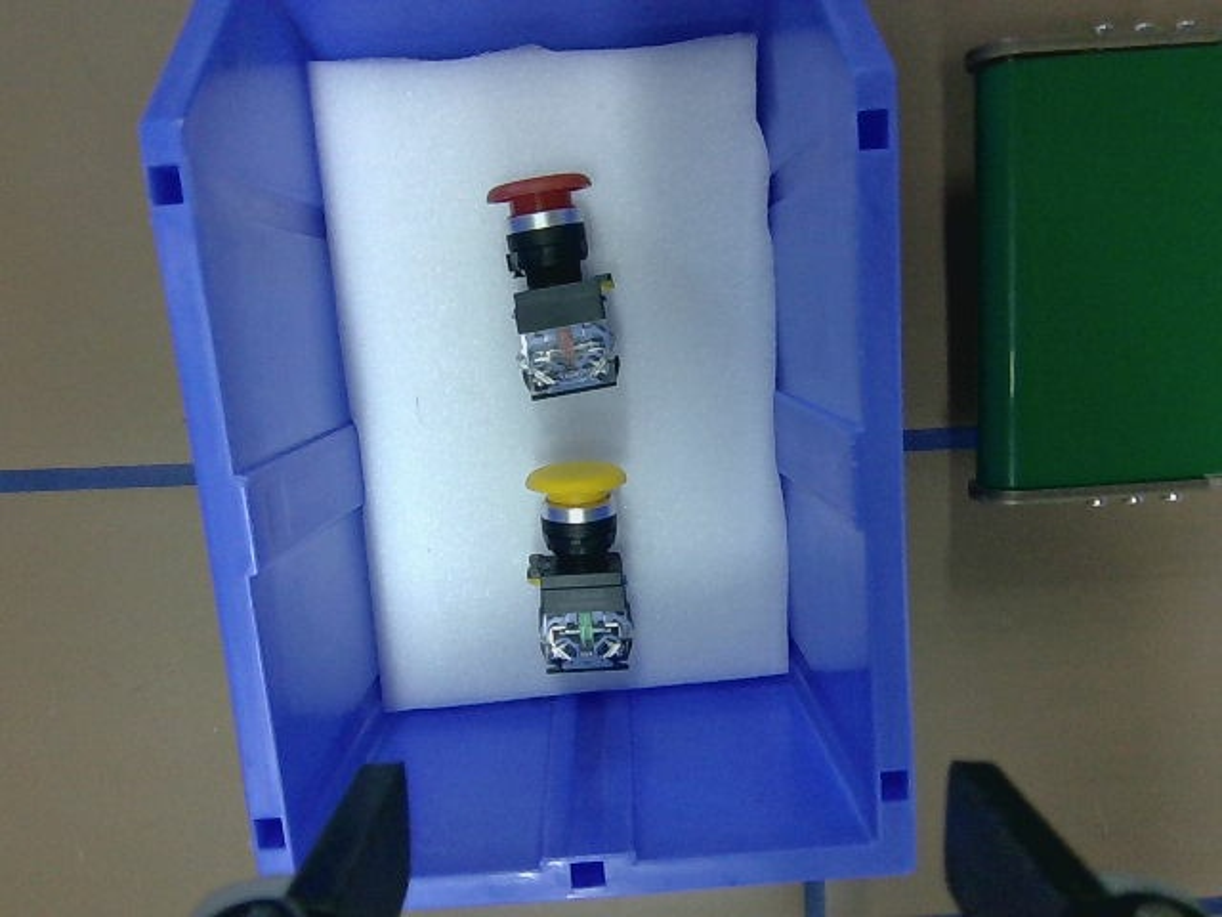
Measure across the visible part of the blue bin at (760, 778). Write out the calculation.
Physical span ≈ 20.0 cm
Edge pixels: (196, 456), (900, 438)
Span in pixels = √((900 − 196)² + (456 − 438)²) = 704 px
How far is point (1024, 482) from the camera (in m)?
0.325
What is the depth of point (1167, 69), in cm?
30.3
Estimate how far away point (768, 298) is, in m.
0.349
